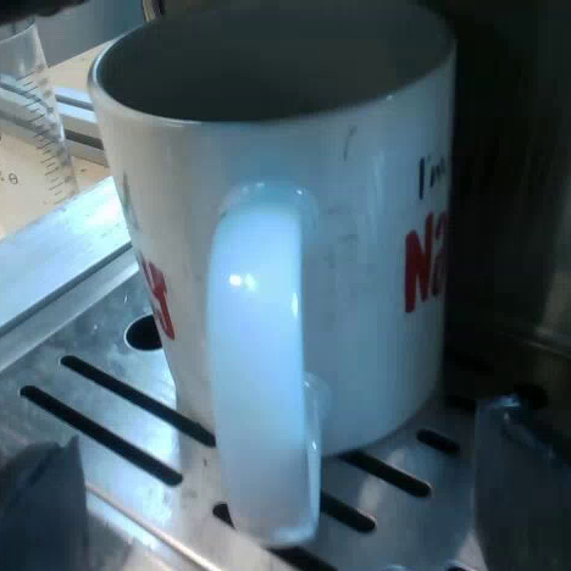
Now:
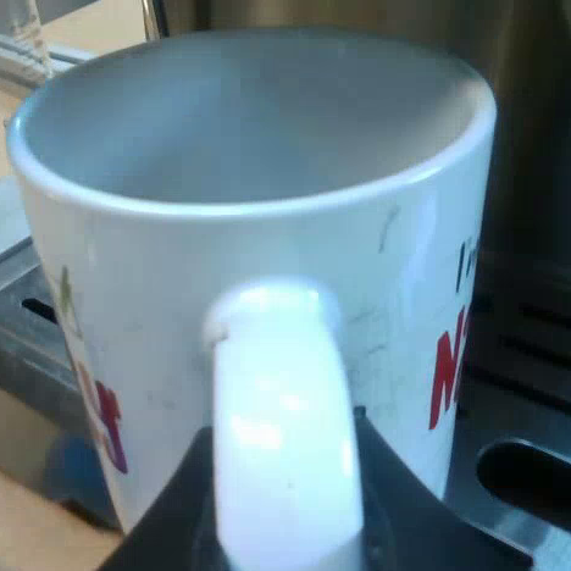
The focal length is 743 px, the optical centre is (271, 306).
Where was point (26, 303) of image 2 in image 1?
[25, 391]
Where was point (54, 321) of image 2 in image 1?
[55, 412]
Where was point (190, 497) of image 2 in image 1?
on the gripper
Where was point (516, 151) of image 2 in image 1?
out of view
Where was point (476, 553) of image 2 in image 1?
on the gripper
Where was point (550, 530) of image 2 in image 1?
out of view
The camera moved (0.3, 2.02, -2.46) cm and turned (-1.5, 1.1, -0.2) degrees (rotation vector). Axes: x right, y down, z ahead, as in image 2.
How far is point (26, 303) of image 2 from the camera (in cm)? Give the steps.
Same point in image 1: (25, 391)
Lens distortion: small
With the camera's turn undone = (25, 391) rotated by (1.5, -1.1, 0.2) degrees = (9, 371)
Shift in y = 371 − 303 = 68 px
Pixels from centre = 371 − 306 = 65 px
Depth = (focal length × move down − pixels from centre × move ahead) ÷ shift = (743 × 2.02 − 65 × (-2.46)) ÷ 68 = (1500.86 − (-159.9)) ÷ 68 = 1660.76 ÷ 68 = 24.4 cm
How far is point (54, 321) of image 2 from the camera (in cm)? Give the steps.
Same point in image 1: (55, 412)
Lens distortion: small
With the camera's turn undone = (55, 412) rotated by (1.5, -1.1, 0.2) degrees = (40, 392)
Shift in y = 392 − 321 = 71 px
Pixels from centre = 392 − 306 = 86 px
Depth = (focal length × move down − pixels from centre × move ahead) ÷ shift = (743 × 2.02 − 86 × (-2.46)) ÷ 71 = (1500.86 − (-211.56)) ÷ 71 = 1712.42 ÷ 71 = 24.1 cm
